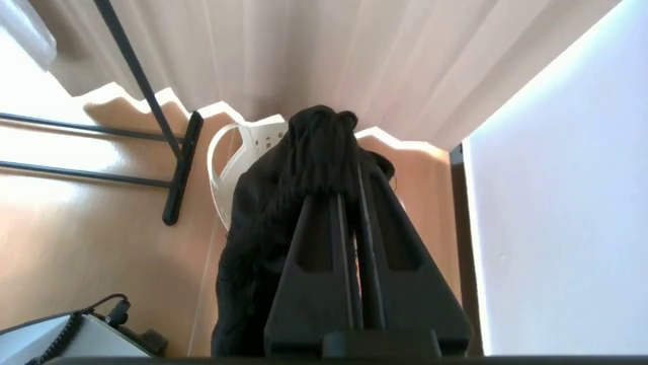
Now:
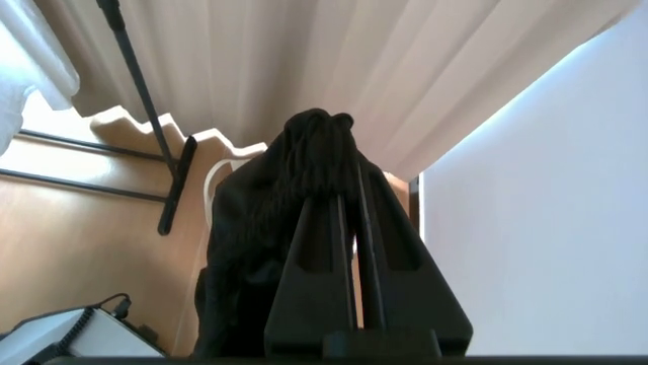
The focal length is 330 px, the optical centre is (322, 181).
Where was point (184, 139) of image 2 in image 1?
[188, 115]
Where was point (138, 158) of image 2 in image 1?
[137, 140]
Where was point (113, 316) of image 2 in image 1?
[107, 323]
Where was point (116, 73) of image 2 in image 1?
[100, 33]
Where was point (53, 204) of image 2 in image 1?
[44, 195]
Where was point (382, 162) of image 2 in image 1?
[417, 131]
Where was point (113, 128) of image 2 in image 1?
[109, 108]
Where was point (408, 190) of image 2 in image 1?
[449, 160]
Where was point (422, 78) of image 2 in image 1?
[476, 2]
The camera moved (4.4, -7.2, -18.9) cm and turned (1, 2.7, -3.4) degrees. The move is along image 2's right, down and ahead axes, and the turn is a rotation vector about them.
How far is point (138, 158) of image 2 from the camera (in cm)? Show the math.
In image 1: (137, 140)
Lens distortion: small
Corrected for the turn = (137, 140) rotated by (-1, -2.7, 3.4) degrees = (119, 133)
Shift in y = 133 - 158 = -25 px
Pixels from centre = 133 - 181 = -48 px
Depth = (focal length × move down - pixels from centre × move ahead) / shift = (330 × (-7.2) - (-48) × (-18.9)) / (-25) = (-2376 - 907.2) / (-25) = -3283.2 / (-25) = 131.3 cm
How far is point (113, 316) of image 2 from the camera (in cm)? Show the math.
In image 1: (107, 323)
Lens distortion: small
Corrected for the turn = (107, 323) rotated by (-1, -2.7, 3.4) degrees = (74, 321)
Shift in x = 74 - 113 = -39 px
Pixels from centre = 74 - 322 = -248 px
Depth = (focal length × move right - pixels from centre × move ahead) / shift = (330 × 4.4 - (-248) × (-18.9)) / (-39) = (1452 - 4687.2) / (-39) = -3235.2 / (-39) = 83.0 cm
